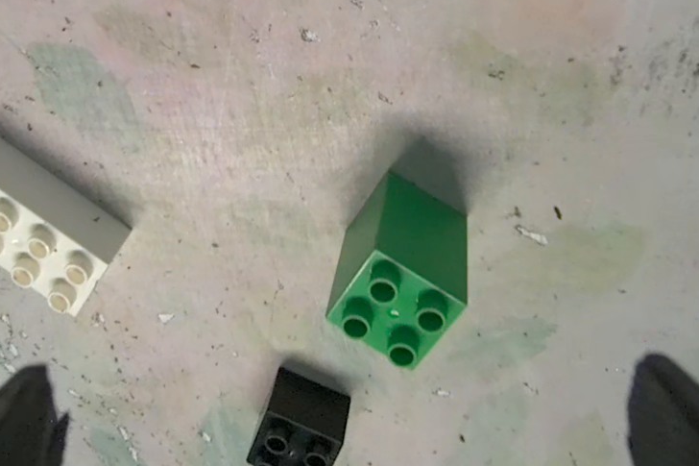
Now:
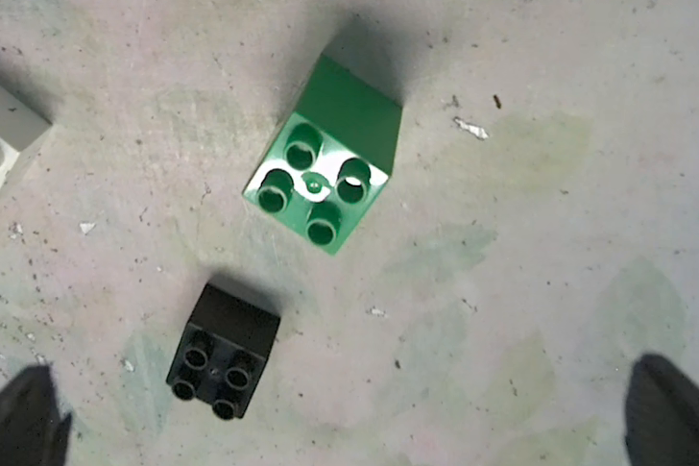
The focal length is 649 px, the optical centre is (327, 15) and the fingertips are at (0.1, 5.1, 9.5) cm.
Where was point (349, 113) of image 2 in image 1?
[421, 238]
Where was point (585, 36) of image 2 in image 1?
[642, 156]
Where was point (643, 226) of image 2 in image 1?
[698, 321]
